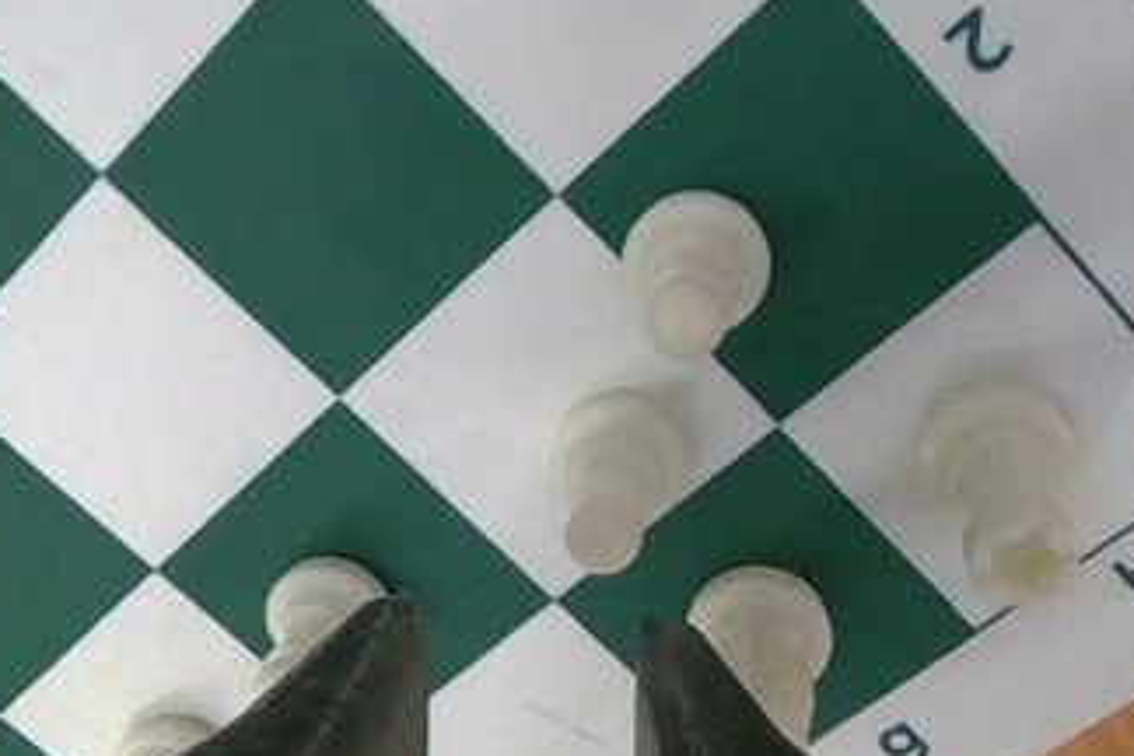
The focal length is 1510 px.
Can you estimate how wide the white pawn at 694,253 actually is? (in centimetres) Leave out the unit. 1.5
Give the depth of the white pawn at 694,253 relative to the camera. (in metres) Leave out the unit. 0.162
